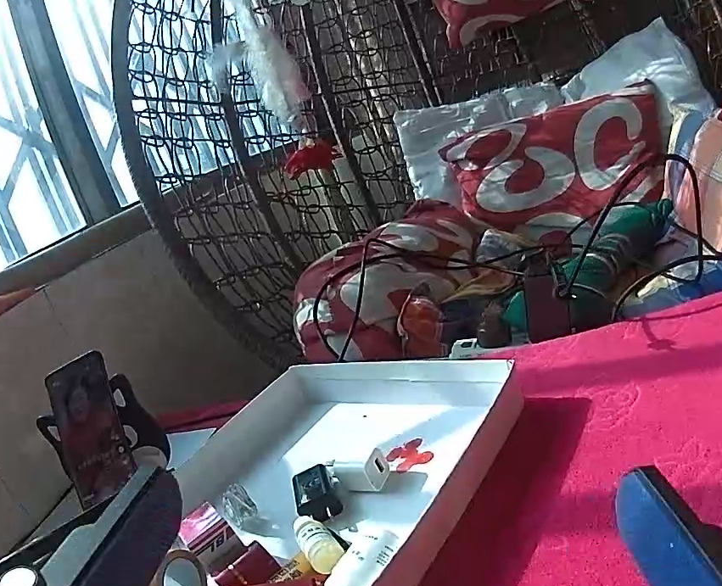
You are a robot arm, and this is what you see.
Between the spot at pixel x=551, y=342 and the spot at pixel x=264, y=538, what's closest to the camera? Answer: The spot at pixel x=264, y=538, by the look of it.
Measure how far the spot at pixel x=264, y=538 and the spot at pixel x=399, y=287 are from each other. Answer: That's roughly 32.1 cm.
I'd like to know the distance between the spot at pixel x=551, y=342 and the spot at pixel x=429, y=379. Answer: It's about 11.5 cm.
